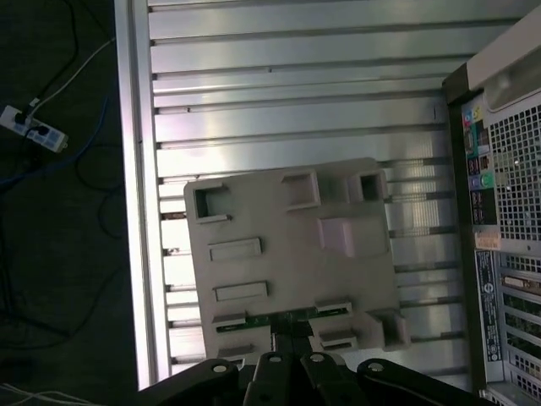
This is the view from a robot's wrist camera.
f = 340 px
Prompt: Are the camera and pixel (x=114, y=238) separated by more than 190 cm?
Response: No

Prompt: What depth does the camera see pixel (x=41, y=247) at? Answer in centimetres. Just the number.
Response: 116.0

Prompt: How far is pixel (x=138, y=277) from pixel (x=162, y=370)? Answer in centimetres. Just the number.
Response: 10.5

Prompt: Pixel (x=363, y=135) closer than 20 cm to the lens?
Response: No

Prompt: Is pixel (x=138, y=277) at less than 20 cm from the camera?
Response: No

